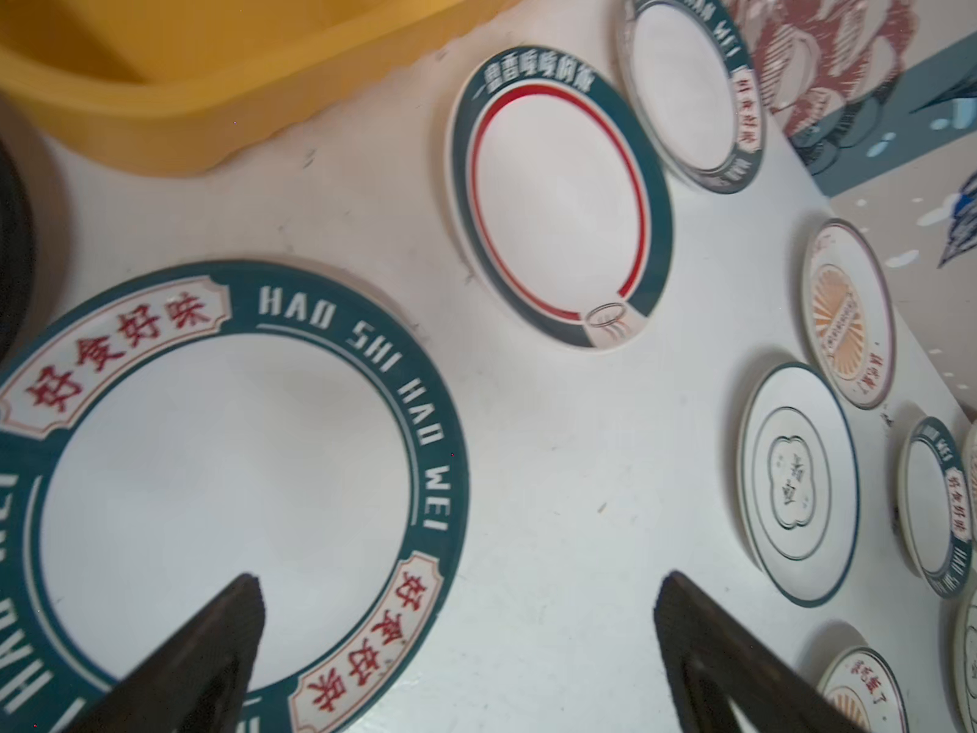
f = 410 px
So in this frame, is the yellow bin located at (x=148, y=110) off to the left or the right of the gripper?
left
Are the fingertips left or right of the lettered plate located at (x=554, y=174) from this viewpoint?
left
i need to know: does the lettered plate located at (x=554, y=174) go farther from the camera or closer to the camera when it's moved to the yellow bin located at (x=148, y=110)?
closer
